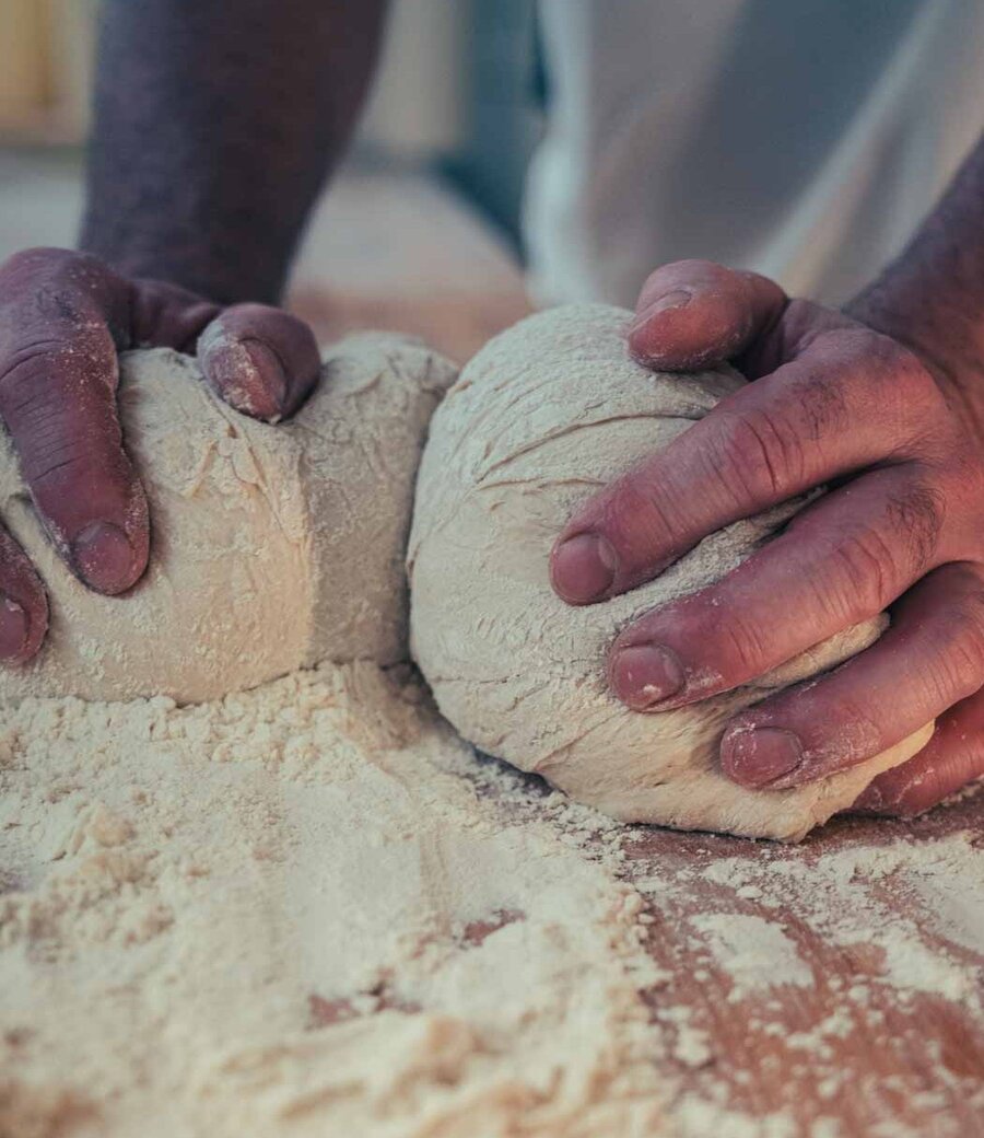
Operator: need width of the kneaded dough at pixel (554,647)
Options: 4.6 inches | 2.4 inches
Robot: 4.6 inches
